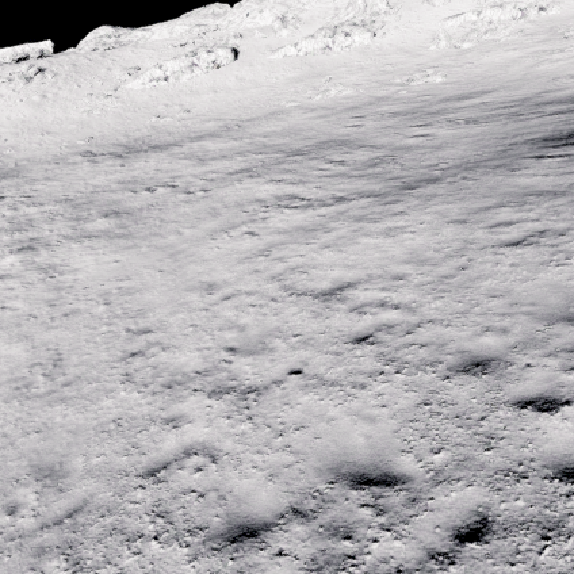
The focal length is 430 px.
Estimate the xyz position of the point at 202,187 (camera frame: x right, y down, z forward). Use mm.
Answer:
(-4135, -4912, 21634)

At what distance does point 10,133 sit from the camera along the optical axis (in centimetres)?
4142

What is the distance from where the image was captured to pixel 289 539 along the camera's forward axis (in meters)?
5.17

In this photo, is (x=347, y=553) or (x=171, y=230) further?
(x=171, y=230)

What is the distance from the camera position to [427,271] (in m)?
9.51

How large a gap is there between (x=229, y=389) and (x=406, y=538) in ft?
14.6

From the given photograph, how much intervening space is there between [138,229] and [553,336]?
16.3 metres

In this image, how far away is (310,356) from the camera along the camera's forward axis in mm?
8252

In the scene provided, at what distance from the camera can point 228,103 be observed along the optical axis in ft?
139

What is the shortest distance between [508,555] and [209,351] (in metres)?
6.87

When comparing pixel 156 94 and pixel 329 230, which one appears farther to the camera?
pixel 156 94

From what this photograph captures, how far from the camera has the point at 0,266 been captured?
61.2 feet

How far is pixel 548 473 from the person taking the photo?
4664 mm

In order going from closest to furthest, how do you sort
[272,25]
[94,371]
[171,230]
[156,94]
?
[94,371]
[171,230]
[156,94]
[272,25]

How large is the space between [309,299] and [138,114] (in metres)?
40.4

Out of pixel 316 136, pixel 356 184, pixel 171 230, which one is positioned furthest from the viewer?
pixel 316 136

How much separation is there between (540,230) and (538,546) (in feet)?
23.7

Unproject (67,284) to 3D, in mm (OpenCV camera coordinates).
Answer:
(-7832, -69, 15901)

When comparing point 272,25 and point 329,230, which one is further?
point 272,25

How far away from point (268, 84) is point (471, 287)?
41410 mm

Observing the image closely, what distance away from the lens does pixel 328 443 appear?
624 cm

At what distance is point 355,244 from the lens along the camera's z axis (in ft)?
38.8

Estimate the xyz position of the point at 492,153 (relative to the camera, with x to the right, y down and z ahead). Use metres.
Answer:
(7.54, -4.89, 15.53)
